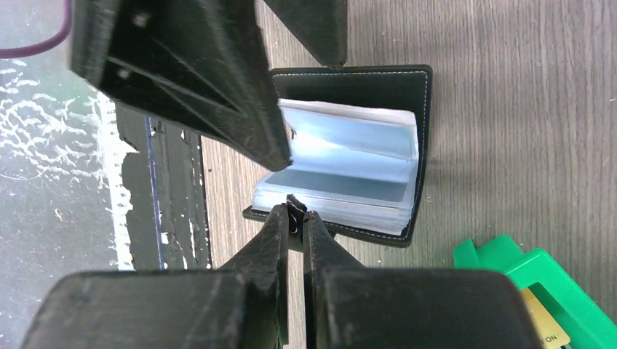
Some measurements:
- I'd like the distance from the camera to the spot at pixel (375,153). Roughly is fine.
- I'd say 8 inches.
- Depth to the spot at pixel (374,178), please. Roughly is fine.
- The camera is 7 inches from the spot at pixel (374,178).
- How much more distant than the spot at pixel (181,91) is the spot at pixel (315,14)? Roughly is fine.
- 2 inches, approximately.
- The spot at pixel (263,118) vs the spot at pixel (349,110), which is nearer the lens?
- The closer one is the spot at pixel (263,118).
